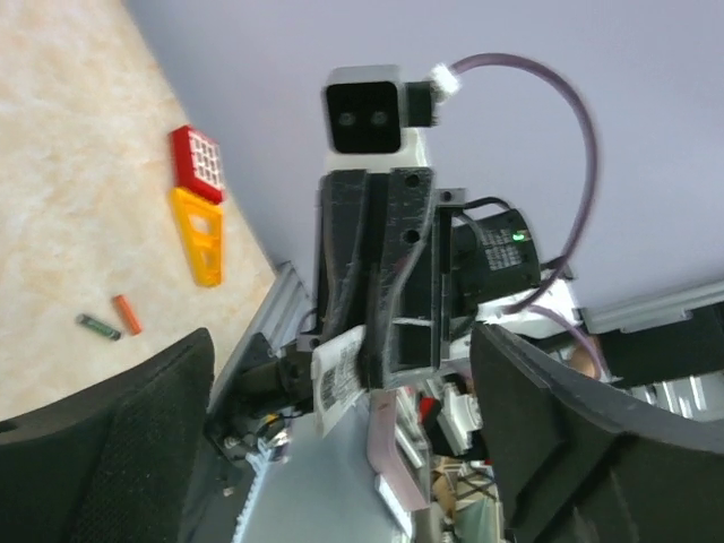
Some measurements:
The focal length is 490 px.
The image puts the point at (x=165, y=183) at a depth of sixty-three centimetres.
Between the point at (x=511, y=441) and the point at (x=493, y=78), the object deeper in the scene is the point at (x=493, y=78).
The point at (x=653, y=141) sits seventy-two centimetres from the camera.
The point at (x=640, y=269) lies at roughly eighty-two centimetres from the camera.
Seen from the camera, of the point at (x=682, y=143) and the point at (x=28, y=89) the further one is the point at (x=682, y=143).
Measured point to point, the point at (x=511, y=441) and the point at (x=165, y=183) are sixty-one centimetres apart.
